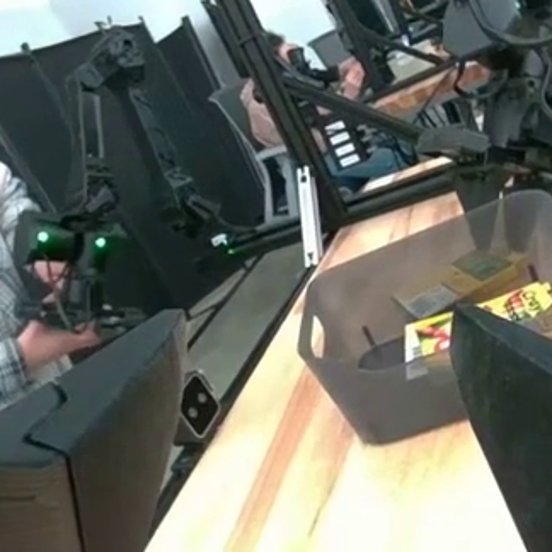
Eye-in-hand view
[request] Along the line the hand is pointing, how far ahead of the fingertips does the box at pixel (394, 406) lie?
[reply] 19.8 centimeters
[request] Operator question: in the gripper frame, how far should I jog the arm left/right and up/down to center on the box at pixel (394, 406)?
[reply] Right 6.5 centimeters, then down 16.1 centimeters
